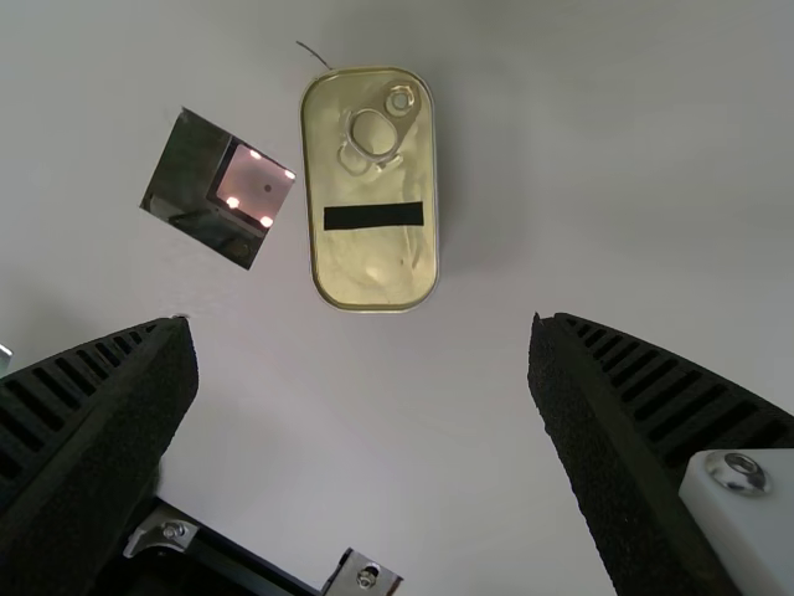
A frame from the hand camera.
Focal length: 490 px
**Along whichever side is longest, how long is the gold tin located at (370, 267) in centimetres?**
around 9.9 cm

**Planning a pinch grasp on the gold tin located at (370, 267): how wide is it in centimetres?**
around 5.3 cm

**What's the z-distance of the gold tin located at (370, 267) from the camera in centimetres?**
around 20.4 cm

